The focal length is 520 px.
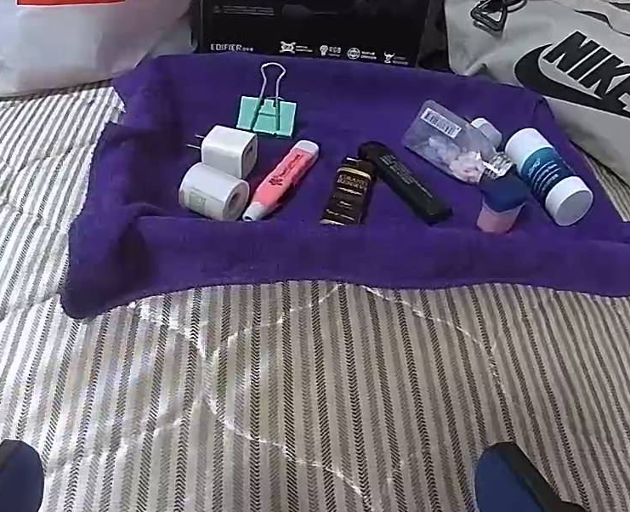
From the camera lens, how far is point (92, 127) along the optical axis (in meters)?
0.372

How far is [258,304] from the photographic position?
0.273 metres

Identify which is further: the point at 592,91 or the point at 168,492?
the point at 592,91

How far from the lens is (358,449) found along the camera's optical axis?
0.728 ft

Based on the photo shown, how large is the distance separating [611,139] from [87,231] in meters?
0.415

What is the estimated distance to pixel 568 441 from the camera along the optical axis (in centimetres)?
23.5

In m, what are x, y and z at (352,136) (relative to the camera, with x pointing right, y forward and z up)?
(0.029, 0.386, 0.090)

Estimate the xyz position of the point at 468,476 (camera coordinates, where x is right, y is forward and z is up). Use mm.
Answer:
(72, 218, -99)

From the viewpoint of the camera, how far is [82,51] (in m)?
0.371

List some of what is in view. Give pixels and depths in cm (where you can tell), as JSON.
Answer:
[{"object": "grey Nike bag", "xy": [625, 72], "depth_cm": 36.7}, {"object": "pink highlighter", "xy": [282, 179], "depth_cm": 32.2}, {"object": "white charger", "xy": [228, 150], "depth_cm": 31.9}, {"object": "blue-and-white bottle", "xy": [548, 176], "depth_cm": 34.4}, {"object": "clear bag", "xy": [451, 142]}, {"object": "black stick", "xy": [404, 180], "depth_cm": 34.0}]

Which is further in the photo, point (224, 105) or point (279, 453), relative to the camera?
point (224, 105)

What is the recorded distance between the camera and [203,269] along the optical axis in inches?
10.58

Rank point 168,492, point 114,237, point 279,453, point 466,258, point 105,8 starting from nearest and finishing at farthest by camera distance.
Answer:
point 168,492 < point 279,453 < point 114,237 < point 466,258 < point 105,8

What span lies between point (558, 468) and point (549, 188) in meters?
0.197

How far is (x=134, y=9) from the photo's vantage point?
0.367 meters

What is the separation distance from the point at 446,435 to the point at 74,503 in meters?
0.171

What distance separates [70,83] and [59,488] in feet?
1.128

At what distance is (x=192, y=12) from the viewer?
434 millimetres
